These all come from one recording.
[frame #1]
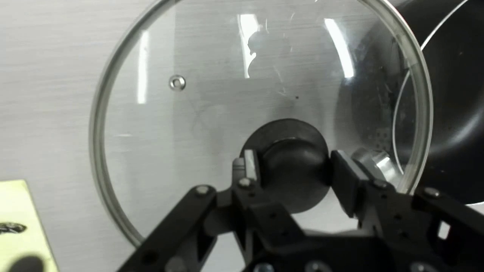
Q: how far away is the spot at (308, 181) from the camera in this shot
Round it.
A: 16 centimetres
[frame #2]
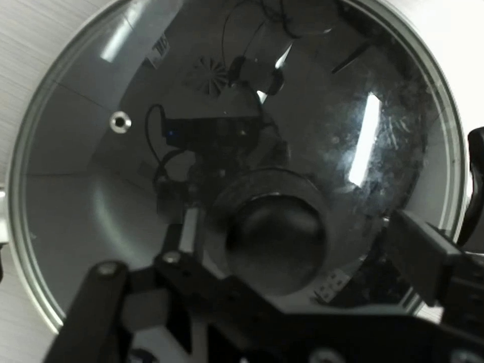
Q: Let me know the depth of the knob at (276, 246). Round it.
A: 16 centimetres
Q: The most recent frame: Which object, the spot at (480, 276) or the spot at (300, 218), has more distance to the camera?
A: the spot at (300, 218)
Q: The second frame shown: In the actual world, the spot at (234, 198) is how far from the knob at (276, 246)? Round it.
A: 3 centimetres
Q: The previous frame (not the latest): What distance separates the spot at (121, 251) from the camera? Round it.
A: 42 centimetres
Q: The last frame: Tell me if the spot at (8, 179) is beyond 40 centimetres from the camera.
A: nope
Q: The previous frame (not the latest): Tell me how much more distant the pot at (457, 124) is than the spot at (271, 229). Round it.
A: 29 centimetres
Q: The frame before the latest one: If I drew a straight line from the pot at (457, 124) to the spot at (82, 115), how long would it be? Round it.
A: 49 centimetres
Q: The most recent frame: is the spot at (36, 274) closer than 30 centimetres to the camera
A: yep
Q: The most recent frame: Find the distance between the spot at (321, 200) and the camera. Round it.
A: 17 centimetres
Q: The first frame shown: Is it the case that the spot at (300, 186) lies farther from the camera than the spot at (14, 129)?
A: nope
